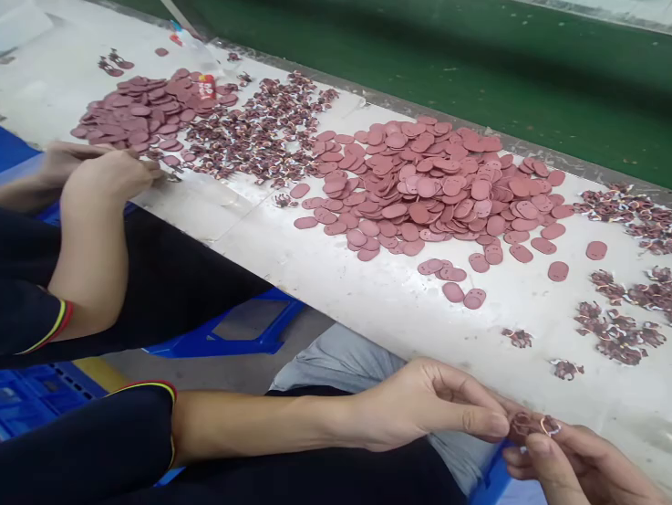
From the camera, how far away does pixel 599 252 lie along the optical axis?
298 mm

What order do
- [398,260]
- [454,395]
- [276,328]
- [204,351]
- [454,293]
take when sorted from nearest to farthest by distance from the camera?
[454,395] → [454,293] → [398,260] → [204,351] → [276,328]

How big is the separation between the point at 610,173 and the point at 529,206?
0.147m

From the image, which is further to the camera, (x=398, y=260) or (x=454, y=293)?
(x=398, y=260)

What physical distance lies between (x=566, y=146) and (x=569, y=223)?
17.3 centimetres

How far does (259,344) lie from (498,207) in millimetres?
981

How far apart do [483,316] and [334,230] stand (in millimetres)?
249

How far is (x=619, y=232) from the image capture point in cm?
29.5

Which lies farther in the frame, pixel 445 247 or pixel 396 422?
pixel 445 247

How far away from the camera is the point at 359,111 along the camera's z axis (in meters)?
0.473

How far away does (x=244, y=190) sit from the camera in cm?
48.7

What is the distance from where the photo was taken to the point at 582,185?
32.7 centimetres

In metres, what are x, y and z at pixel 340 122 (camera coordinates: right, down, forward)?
(0.010, -0.283, 0.473)

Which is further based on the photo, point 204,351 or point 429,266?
point 204,351

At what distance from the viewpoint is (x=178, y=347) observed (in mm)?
782

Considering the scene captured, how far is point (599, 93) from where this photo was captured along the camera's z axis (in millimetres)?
364

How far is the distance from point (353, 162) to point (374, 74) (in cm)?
25.4

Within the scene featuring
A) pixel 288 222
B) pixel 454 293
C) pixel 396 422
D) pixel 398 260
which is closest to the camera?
pixel 396 422

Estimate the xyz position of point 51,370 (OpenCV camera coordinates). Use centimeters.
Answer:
(-113.0, 64.1, 150.7)

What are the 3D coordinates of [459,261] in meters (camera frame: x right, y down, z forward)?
(0.160, 0.016, 0.348)

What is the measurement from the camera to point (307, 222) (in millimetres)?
433

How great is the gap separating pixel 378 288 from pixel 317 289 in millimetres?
82

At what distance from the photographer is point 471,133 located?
39.5 cm
